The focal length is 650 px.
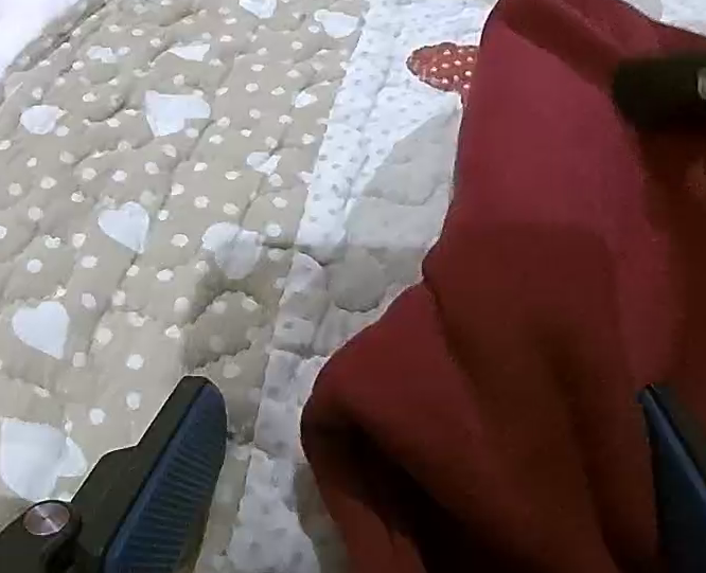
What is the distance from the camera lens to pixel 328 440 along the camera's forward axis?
11.1 cm

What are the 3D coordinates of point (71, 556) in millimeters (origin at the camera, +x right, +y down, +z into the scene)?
(-37, 36, 75)

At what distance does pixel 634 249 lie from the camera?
0.132 meters

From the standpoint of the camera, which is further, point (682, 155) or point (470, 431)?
point (682, 155)

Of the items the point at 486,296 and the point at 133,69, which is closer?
the point at 486,296

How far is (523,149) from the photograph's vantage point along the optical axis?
0.446 feet

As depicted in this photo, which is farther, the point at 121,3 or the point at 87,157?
the point at 121,3

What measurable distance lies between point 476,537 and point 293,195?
92mm

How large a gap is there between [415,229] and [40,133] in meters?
0.096

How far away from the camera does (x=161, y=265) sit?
5.46 inches

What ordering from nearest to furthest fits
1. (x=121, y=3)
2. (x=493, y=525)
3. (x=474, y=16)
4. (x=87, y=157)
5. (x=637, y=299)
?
1. (x=493, y=525)
2. (x=637, y=299)
3. (x=87, y=157)
4. (x=121, y=3)
5. (x=474, y=16)

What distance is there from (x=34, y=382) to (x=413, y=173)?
0.106 meters

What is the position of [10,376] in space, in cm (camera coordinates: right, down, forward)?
(-6.9, 1.9, 11.7)

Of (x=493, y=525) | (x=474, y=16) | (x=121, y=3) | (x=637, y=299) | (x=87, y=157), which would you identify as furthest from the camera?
(x=474, y=16)

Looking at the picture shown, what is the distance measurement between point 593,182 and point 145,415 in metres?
0.104

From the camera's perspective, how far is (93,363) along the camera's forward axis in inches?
4.84

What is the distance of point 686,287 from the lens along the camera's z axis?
13.1 cm

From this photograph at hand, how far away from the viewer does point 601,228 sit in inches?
4.98

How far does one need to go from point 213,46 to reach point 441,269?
108mm

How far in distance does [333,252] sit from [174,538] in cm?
7.7

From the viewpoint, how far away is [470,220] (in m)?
0.124

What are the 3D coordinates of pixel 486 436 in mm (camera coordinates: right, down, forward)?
(21, 24, 101)

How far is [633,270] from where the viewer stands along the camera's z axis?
129 millimetres
